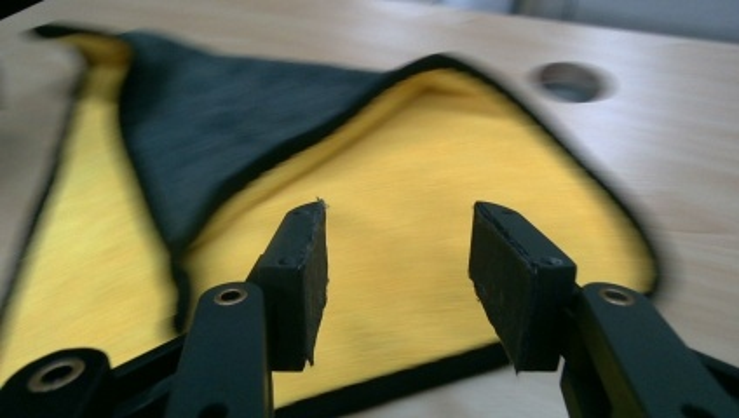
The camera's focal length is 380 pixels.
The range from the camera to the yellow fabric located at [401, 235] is 19.1 cm.
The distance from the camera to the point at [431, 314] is 16.4 cm.
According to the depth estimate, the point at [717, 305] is 15.6 cm from the camera.
